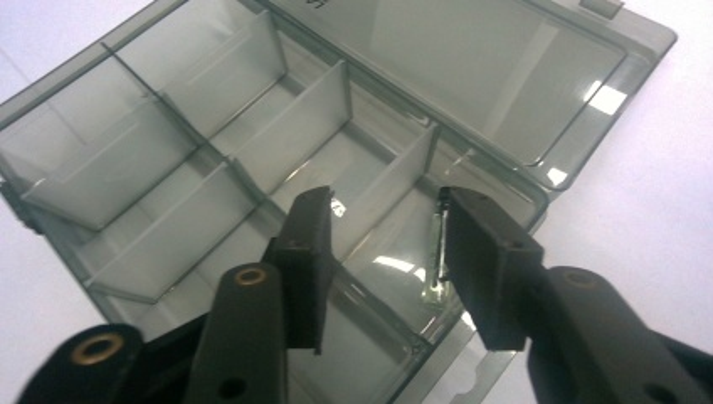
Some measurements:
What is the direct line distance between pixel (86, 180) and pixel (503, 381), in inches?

7.3 inches

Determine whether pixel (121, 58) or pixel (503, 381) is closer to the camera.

pixel (503, 381)

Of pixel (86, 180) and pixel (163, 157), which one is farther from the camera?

pixel (163, 157)

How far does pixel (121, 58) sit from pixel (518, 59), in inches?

7.9 inches

